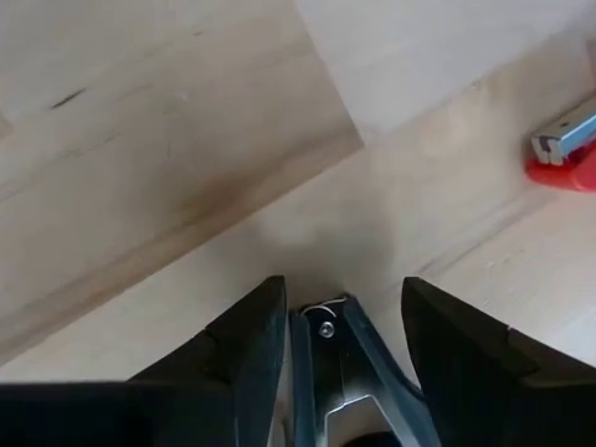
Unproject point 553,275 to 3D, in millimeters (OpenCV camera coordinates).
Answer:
(78, 16, 121)

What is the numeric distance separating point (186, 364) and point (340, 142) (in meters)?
0.06

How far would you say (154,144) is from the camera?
9.1cm

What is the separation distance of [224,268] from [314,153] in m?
0.04

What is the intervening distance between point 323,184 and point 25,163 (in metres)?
0.07

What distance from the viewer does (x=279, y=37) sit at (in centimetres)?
8.8

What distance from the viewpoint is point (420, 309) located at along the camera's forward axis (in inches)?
3.55

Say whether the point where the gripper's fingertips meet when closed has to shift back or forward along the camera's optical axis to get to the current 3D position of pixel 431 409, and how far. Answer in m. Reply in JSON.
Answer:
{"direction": "back", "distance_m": 0.022}

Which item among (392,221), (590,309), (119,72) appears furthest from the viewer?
(590,309)

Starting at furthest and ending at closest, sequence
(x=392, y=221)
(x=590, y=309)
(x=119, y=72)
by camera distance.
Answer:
(x=590, y=309) > (x=392, y=221) > (x=119, y=72)

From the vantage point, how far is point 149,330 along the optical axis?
0.10 m

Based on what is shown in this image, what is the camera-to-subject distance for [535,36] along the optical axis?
9.8 cm

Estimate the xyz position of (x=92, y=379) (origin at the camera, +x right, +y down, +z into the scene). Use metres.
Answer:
(-0.053, 0.040, 0.105)

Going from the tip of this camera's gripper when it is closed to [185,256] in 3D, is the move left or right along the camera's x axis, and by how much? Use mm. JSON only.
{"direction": "left", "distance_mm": 42}

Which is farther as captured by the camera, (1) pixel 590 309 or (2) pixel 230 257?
(1) pixel 590 309

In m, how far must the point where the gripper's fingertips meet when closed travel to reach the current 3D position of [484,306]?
0.04

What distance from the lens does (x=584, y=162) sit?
0.10 m

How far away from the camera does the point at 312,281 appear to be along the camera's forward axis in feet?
0.35

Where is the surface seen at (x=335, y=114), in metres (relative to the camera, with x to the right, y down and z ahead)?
(0.009, -0.026, 0.095)

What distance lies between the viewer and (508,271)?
4.61 inches

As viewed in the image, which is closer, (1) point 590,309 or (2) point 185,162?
(2) point 185,162

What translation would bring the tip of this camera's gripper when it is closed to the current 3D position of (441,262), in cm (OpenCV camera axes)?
(2.6, -0.7, 0.3)

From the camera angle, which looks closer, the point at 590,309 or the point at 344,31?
the point at 344,31

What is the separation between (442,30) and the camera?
9.4 cm

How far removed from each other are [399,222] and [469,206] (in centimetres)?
2.1

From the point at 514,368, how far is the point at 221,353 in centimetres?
4.6
